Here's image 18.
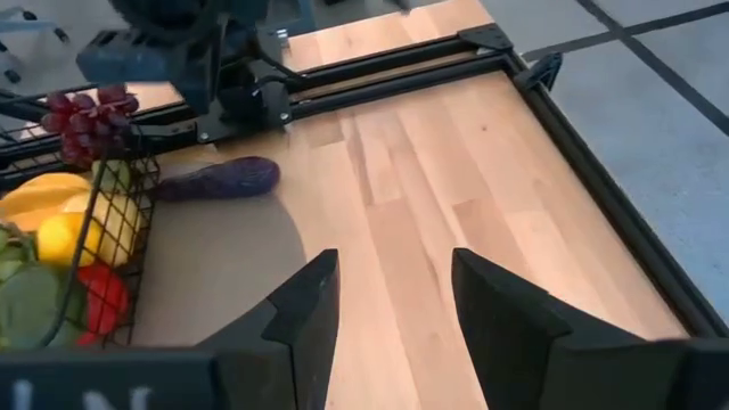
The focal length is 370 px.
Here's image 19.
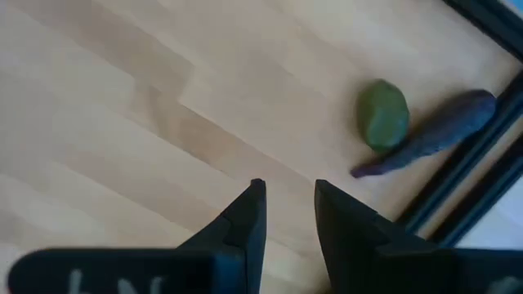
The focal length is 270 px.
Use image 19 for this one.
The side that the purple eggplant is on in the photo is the right.
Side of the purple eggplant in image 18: left.
